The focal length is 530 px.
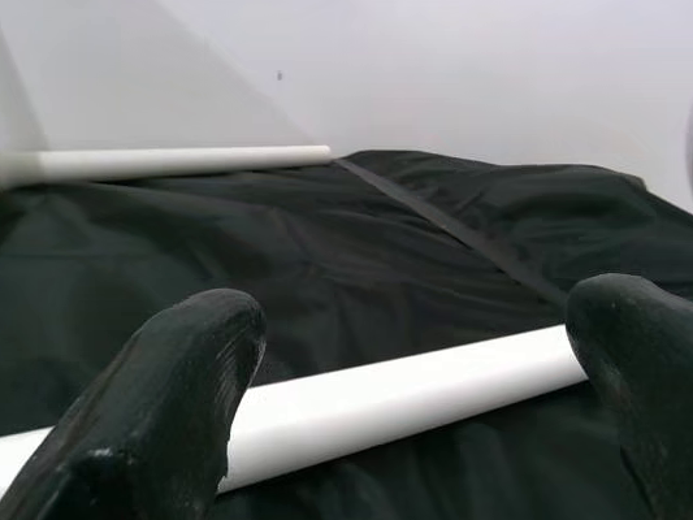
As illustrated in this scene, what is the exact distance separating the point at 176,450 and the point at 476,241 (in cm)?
34.1

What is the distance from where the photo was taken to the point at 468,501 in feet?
0.561

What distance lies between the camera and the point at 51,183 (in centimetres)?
54.4

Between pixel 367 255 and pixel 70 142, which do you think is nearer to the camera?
pixel 367 255

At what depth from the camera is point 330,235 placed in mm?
396

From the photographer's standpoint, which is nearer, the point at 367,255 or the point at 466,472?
the point at 466,472

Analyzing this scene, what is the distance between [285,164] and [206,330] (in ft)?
1.947

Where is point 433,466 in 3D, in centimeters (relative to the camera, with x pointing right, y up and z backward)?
(3.0, -7.2, -18.4)

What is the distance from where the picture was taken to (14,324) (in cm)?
27.0

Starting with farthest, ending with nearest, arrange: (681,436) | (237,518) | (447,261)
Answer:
1. (447,261)
2. (237,518)
3. (681,436)

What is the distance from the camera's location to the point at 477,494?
0.569 ft

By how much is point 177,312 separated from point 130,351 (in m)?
0.012

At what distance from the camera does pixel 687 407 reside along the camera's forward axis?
0.066 metres

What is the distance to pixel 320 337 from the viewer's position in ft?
0.854

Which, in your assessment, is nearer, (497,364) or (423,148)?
(497,364)

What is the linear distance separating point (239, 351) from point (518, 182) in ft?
1.299

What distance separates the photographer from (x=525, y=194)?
41.7cm

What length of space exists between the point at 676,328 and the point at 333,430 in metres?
0.138

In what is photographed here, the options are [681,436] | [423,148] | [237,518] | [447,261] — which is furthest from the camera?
[423,148]

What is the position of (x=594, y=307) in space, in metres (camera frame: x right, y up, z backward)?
(0.043, -0.008, -0.089)

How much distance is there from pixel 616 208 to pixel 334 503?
29.2 cm

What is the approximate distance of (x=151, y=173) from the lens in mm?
594

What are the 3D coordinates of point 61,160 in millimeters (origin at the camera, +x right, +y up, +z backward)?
(-299, 105, -557)
